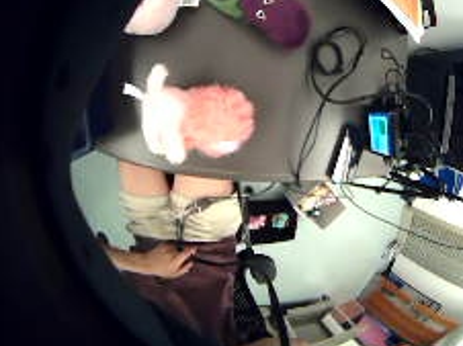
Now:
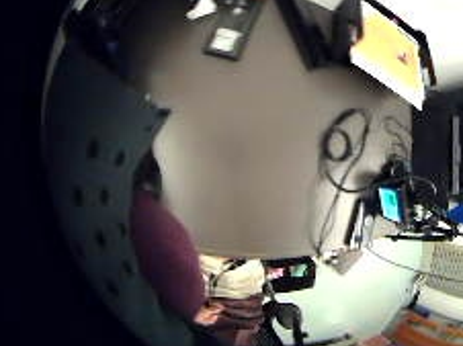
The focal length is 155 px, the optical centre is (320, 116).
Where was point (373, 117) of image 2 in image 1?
[369, 43]
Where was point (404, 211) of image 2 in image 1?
[395, 142]
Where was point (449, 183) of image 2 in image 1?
[440, 136]
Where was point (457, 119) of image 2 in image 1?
[453, 78]
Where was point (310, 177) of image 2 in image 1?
[295, 85]
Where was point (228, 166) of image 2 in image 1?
[207, 61]
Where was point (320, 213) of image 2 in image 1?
[302, 128]
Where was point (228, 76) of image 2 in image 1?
out of view
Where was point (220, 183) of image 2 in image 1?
[195, 79]
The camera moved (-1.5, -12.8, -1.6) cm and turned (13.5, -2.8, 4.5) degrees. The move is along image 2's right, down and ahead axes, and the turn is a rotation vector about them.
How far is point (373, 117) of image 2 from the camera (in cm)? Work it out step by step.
Same point in image 1: (369, 43)
Lens distortion: too large to triangulate
Estimated depth ≈ 47.3 cm
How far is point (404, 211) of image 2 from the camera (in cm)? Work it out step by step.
Same point in image 1: (395, 142)
Lens distortion: too large to triangulate
Estimated depth ≈ 33.6 cm
